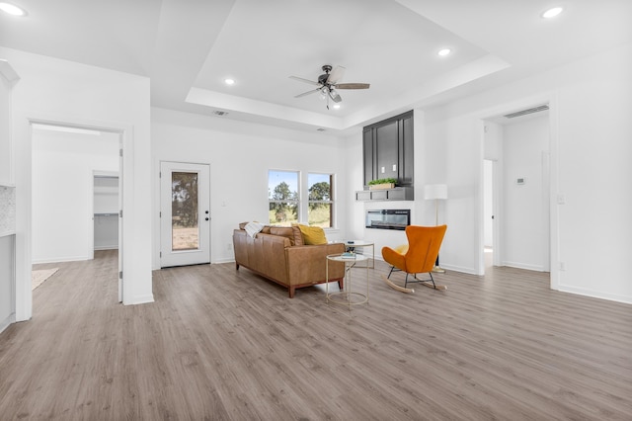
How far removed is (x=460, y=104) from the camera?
17.7 ft

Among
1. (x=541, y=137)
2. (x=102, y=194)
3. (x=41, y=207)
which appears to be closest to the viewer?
(x=541, y=137)

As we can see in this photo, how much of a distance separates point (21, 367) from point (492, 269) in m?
6.40

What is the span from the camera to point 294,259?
3.86m

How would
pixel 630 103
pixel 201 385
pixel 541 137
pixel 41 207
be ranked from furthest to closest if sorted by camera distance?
pixel 41 207, pixel 541 137, pixel 630 103, pixel 201 385

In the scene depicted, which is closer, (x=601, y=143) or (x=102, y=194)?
(x=601, y=143)

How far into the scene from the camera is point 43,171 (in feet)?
21.8

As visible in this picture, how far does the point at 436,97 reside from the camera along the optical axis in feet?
17.3

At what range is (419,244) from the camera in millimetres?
4059

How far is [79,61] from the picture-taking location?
3.45 meters

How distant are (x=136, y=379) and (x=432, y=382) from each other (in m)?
1.94

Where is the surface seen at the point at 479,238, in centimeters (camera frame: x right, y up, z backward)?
(277, -48, -515)

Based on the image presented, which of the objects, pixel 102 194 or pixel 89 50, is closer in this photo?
pixel 89 50

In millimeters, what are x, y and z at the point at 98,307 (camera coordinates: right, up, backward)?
(-2550, -1139, -3555)

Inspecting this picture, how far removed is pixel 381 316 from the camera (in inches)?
125

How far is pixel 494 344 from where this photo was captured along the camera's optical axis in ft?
8.21

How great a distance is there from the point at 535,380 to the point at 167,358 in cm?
258

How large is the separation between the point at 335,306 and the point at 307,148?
490 centimetres

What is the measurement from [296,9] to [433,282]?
3761 millimetres

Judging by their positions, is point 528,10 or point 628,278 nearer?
point 528,10

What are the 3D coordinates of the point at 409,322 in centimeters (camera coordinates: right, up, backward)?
(93, -111, -301)

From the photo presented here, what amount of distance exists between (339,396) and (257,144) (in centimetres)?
585

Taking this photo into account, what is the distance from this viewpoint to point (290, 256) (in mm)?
3834
